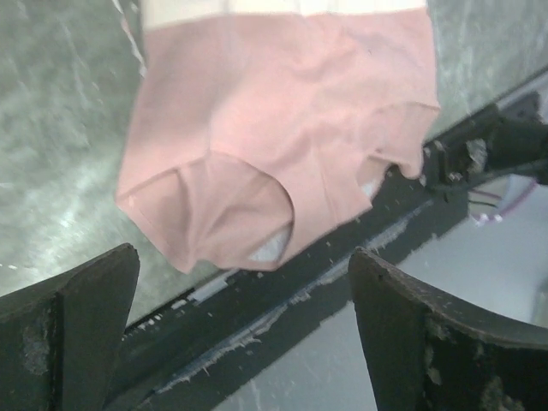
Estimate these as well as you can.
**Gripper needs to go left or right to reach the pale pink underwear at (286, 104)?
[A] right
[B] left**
A

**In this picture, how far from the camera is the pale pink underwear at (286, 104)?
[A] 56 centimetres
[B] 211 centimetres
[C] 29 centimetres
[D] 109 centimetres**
C

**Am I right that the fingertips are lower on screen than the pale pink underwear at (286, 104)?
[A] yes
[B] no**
A

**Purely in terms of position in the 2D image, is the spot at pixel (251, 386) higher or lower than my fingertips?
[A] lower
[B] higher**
A

